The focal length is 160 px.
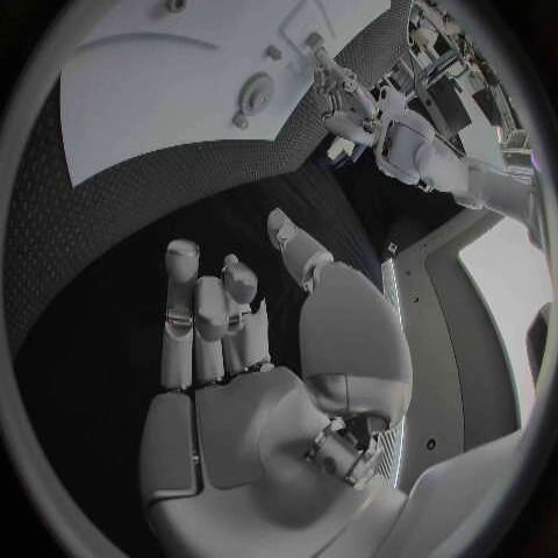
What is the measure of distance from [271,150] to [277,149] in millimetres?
29

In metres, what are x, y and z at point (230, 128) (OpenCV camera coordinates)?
(-0.071, -0.195, 0.204)

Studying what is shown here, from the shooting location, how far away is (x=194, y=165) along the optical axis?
214mm

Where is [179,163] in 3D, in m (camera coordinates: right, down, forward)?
(-0.142, -0.137, 0.183)

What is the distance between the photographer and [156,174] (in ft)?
0.531

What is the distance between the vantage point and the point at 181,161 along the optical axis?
0.184 metres

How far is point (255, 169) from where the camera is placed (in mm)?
398

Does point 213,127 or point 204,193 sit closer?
point 213,127

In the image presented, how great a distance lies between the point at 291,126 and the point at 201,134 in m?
0.263

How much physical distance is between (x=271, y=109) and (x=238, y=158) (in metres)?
0.109

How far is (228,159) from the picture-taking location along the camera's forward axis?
274 millimetres

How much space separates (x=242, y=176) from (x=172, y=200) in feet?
0.662

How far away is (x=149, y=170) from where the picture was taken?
0.479ft

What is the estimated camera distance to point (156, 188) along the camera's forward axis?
179mm

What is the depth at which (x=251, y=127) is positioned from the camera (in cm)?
23.8

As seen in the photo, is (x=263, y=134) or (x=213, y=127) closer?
(x=213, y=127)

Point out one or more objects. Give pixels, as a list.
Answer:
- board [174, 83]
- textured table [105, 266]
